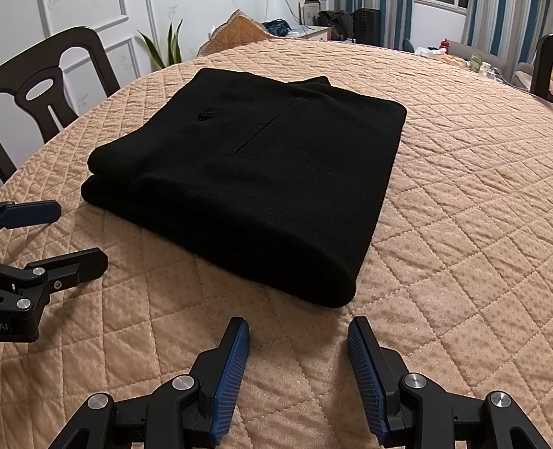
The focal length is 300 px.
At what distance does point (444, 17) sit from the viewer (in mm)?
2704

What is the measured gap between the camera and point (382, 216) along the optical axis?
16.7cm

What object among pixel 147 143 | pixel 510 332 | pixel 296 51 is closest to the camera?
pixel 510 332

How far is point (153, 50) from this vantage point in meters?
1.39

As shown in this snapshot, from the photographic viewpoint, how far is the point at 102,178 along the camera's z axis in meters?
0.18

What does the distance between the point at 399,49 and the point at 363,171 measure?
4.19 m

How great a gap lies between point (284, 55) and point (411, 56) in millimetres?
256

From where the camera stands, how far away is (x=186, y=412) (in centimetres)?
6.7

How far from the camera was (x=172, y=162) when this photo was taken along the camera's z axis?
17.5 cm

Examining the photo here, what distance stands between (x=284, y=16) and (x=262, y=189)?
3.06m

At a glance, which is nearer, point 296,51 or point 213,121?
point 213,121

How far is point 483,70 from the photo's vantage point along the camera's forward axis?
4.233ft

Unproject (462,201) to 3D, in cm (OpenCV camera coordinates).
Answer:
(12.6, -1.9, 17.3)

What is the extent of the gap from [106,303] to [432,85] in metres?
0.44

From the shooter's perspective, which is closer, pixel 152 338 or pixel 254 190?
pixel 152 338

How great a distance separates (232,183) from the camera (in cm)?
15.2

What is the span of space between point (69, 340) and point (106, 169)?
114 millimetres

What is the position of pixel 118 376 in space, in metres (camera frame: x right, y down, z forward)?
(-0.075, 0.068, 0.110)

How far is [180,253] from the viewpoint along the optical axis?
0.16 meters

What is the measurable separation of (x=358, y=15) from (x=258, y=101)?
3927 mm

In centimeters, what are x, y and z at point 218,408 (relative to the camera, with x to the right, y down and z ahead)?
(-1.7, 5.0, 6.9)

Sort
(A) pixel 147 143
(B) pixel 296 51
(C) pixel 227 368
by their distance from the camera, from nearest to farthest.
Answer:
(C) pixel 227 368, (A) pixel 147 143, (B) pixel 296 51

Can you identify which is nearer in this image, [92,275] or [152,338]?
[152,338]
